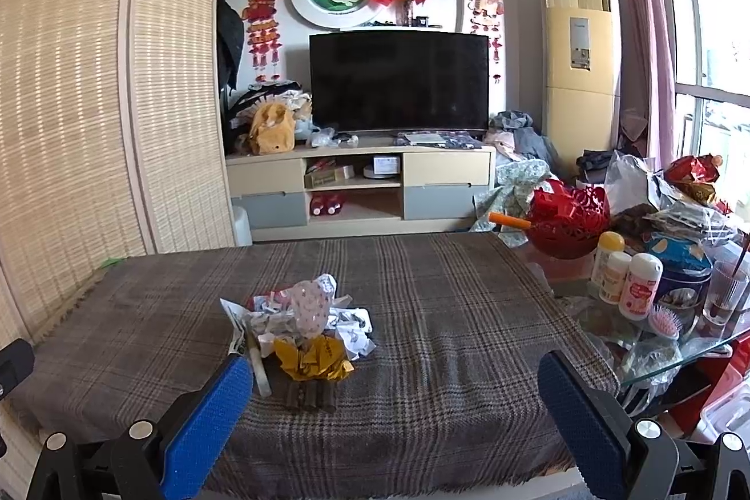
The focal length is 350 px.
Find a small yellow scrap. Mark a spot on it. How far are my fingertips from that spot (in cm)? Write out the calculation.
Where the fingertips would meet: pixel (395, 356), depth ≈ 12.9 cm
Small yellow scrap: pixel (322, 361), depth ≈ 39.1 cm
Ahead = object depth − fingertip depth = 39.1 − 12.9 = 26.2 cm
Right of the fingertips ≈ -8.2 cm
Down from the fingertips ≈ 8.2 cm
Straight-line distance = √(ahead² + right² + down²) = √(26.2² + (-8.2)² + 8.2²) = 28.7 cm
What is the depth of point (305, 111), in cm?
183.7
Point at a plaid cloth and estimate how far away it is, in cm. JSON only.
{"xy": [442, 407], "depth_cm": 36.0}
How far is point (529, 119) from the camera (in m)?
1.957
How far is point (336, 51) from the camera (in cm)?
177.1
